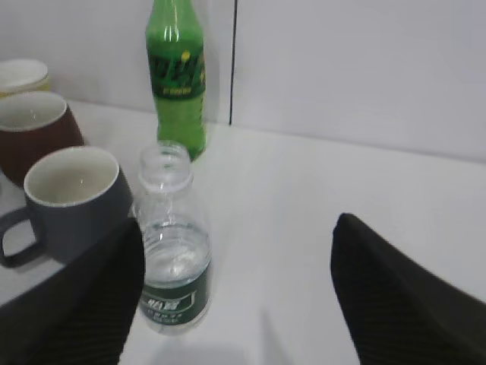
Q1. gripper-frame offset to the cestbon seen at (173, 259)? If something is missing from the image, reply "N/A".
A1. About 1.6 inches left, 3.1 inches down and 3.7 inches forward.

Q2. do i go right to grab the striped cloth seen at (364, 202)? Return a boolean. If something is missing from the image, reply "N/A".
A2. N/A

